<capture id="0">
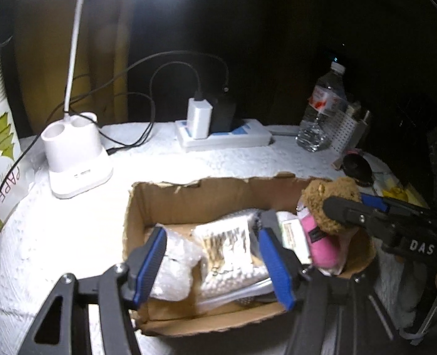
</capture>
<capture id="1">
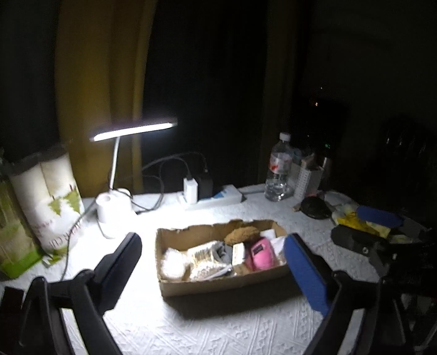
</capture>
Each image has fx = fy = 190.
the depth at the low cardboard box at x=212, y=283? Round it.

Around 11 inches.

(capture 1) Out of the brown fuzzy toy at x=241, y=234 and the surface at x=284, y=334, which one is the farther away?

The brown fuzzy toy at x=241, y=234.

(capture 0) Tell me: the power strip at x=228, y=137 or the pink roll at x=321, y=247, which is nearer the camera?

The pink roll.

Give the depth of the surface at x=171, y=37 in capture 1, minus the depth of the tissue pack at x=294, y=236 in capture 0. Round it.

15 inches.

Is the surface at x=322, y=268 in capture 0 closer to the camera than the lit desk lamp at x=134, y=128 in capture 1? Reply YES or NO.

YES.

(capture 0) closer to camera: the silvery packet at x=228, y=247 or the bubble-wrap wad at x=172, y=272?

The bubble-wrap wad.

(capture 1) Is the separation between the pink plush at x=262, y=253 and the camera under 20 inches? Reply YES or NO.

YES.

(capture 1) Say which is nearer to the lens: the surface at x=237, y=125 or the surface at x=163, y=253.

The surface at x=163, y=253.

